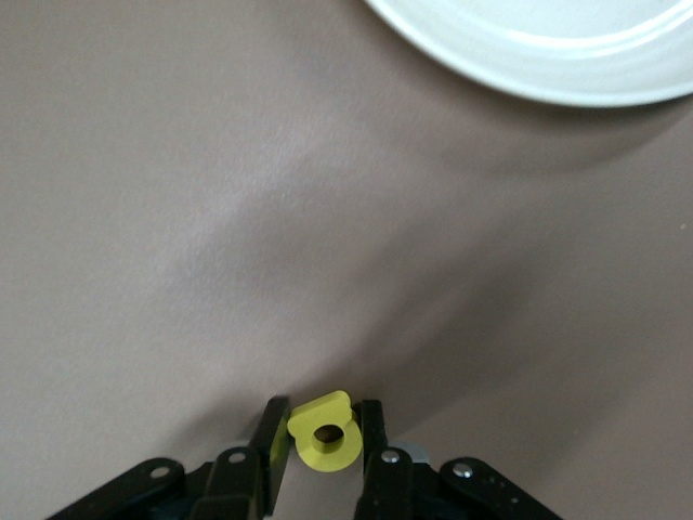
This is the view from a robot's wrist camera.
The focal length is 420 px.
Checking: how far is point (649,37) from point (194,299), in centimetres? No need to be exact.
approx 18 cm
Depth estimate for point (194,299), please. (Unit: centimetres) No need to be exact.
Approximately 15 cm.
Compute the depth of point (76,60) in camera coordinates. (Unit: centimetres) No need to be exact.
It's roughly 14 cm from the lens.
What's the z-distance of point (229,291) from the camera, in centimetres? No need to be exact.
It's about 15 cm away.
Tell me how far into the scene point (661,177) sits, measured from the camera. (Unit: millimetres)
Depth: 156 mm.
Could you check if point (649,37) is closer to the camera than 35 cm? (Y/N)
Y
